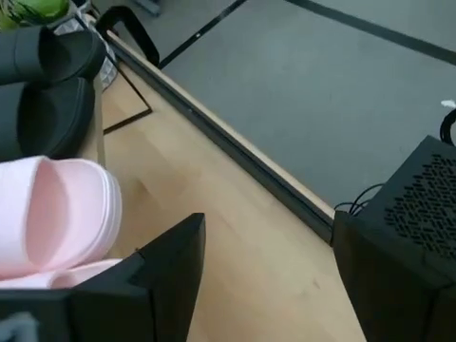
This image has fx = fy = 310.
How does the arm need to move the fingertips, in the gripper frame, to reach the black slide at (x=22, y=55)? Looks like 224mm left, 59mm up and 226mm forward.
the depth at the outer pink slide at (x=28, y=212)? Roughly 199mm.
gripper to the outer pink slide at (x=28, y=212): go left or go right? For the outer pink slide at (x=28, y=212), it's left.
